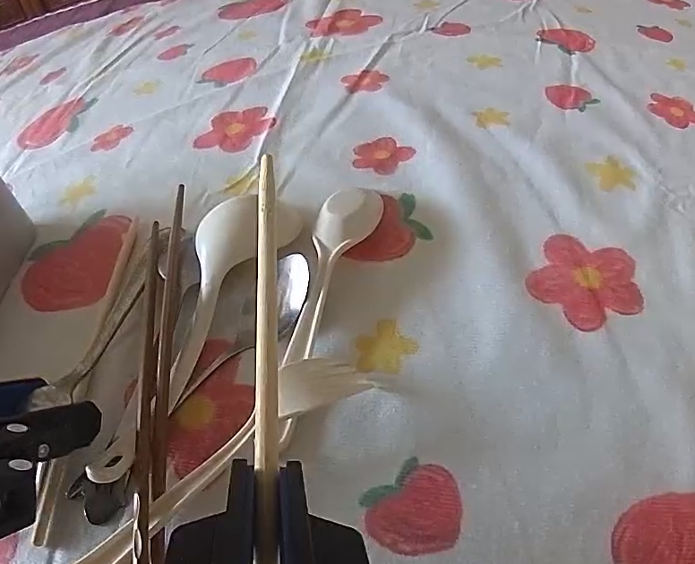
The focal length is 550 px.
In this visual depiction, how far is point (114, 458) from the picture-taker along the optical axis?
192 mm

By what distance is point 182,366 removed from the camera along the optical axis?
0.750 ft

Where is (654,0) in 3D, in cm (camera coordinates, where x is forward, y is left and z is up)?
(45.6, -32.8, 29.8)

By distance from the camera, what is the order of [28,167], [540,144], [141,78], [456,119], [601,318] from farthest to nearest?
[141,78]
[28,167]
[456,119]
[540,144]
[601,318]

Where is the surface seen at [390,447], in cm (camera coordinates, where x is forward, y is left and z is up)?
(19.6, -1.7, -6.0)

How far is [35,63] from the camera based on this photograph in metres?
0.59

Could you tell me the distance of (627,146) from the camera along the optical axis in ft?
0.97

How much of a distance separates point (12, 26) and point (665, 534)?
1.80 meters

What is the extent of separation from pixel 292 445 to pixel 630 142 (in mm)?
263

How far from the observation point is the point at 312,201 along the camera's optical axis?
0.968 feet

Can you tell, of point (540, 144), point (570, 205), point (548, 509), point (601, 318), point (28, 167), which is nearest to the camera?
point (548, 509)

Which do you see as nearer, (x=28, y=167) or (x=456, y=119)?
(x=456, y=119)

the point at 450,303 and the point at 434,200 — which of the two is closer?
the point at 450,303

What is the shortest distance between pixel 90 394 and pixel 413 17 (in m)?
0.41

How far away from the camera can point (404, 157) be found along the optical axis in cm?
31.1

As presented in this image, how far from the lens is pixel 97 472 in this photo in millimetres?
183

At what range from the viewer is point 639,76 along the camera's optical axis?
35.1cm

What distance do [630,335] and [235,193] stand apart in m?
0.22

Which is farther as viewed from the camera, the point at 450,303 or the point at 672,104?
the point at 672,104

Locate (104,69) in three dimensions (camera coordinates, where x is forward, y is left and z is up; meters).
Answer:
(0.504, 0.242, 0.228)

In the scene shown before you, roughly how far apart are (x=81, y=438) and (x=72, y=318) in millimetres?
104

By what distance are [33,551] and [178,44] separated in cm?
47.9

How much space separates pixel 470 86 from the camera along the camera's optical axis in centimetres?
35.7
